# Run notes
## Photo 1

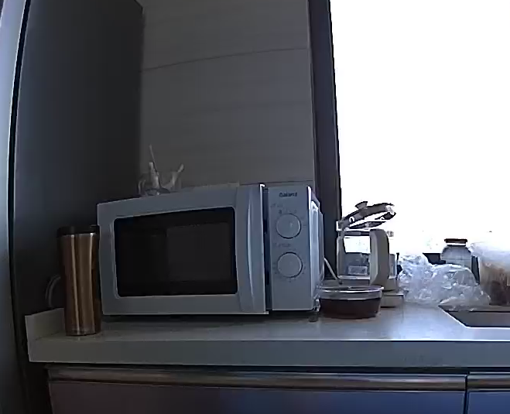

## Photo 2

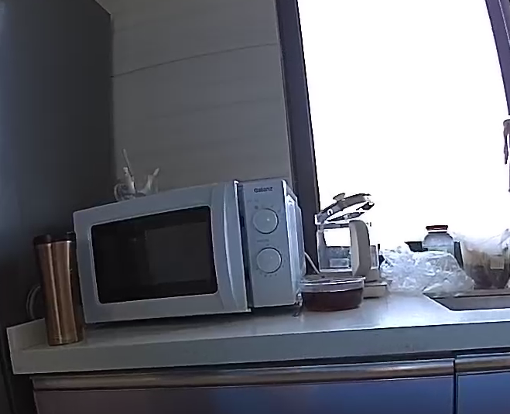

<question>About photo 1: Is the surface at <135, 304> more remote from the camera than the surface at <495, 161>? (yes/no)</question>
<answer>no</answer>
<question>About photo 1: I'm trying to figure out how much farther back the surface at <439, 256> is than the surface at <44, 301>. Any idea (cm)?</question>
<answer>~32.0 cm</answer>
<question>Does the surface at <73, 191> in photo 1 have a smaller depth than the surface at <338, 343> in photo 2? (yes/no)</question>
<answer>no</answer>
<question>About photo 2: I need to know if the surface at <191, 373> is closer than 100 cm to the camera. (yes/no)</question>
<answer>yes</answer>
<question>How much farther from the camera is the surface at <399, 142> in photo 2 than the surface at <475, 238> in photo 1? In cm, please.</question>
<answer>19.1 cm</answer>
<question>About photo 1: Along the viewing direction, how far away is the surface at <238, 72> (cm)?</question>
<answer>~134.5 cm</answer>
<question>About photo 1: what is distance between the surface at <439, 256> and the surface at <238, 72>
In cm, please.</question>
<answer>~75.4 cm</answer>
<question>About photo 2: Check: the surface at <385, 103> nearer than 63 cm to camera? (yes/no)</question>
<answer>no</answer>
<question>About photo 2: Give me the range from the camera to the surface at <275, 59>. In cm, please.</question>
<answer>~131.8 cm</answer>
